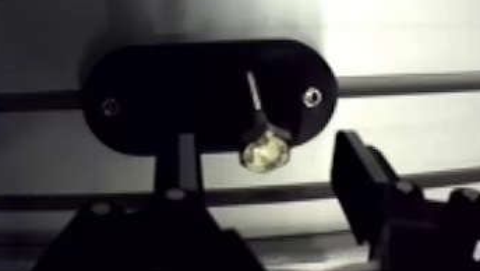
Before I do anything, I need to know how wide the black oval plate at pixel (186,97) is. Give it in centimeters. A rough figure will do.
4 cm
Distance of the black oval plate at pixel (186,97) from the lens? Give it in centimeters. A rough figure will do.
21 cm
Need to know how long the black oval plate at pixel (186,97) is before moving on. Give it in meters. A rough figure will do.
0.10 m
